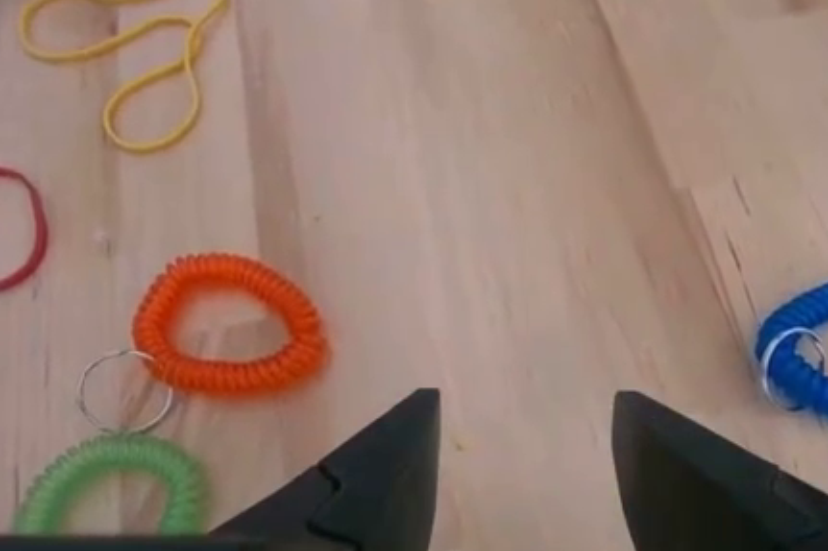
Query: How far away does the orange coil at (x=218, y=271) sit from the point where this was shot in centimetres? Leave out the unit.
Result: 19
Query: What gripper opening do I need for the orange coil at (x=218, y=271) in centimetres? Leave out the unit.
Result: 6
